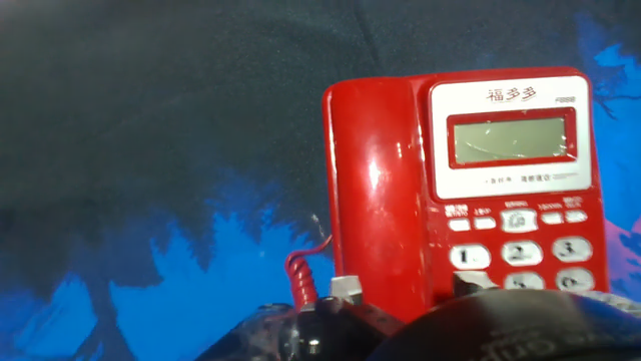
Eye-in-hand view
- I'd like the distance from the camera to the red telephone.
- 268 mm
